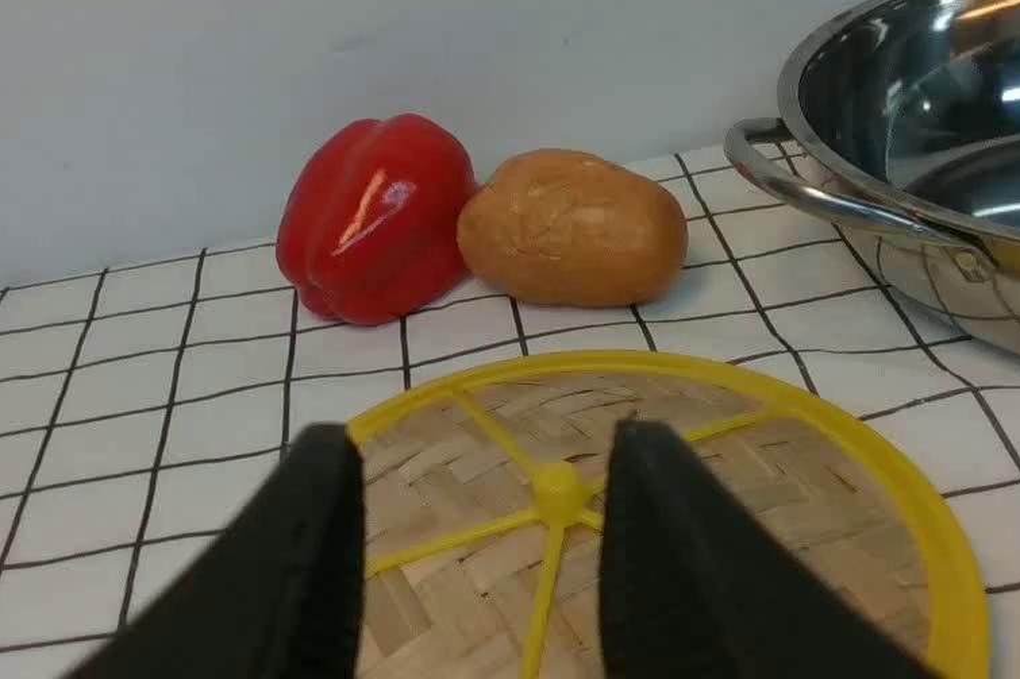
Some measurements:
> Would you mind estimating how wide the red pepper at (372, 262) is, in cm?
7.1 centimetres
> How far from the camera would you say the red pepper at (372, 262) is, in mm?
489 millimetres
